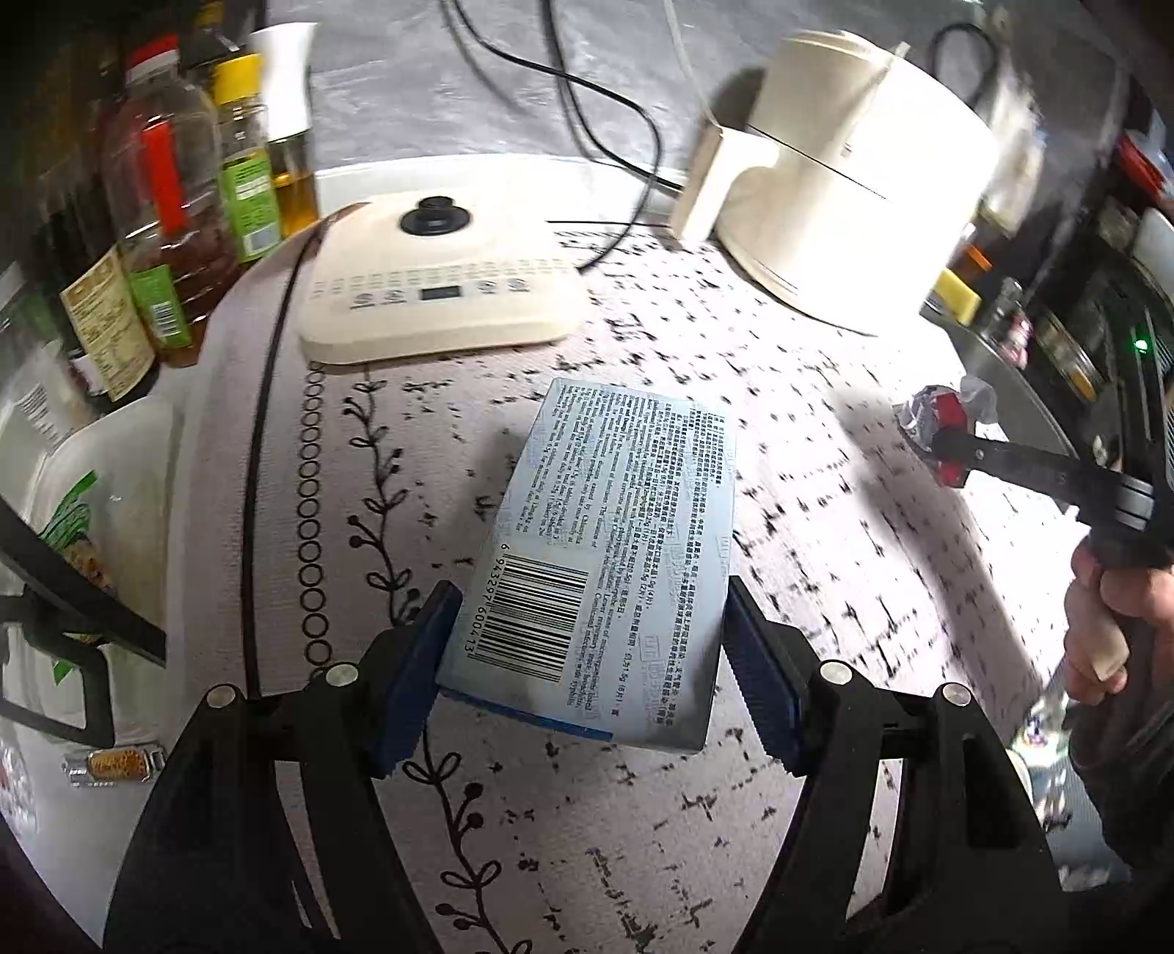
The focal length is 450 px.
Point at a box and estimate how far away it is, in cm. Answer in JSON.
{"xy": [610, 544], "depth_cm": 11.1}
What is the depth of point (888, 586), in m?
0.194
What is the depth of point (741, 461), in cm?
22.7
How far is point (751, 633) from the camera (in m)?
0.088
